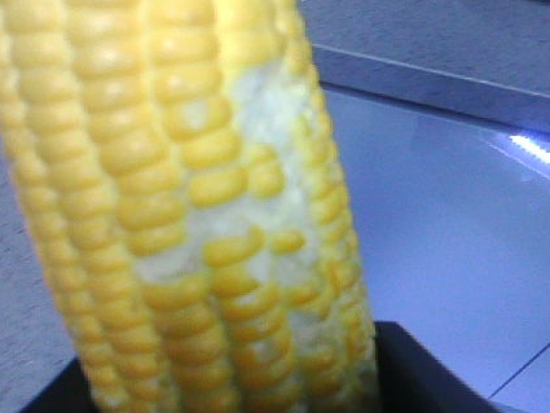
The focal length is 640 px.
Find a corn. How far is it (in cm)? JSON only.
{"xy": [163, 124], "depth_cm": 7.6}
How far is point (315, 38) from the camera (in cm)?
53.2
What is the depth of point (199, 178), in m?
0.078
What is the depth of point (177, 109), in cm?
7.6
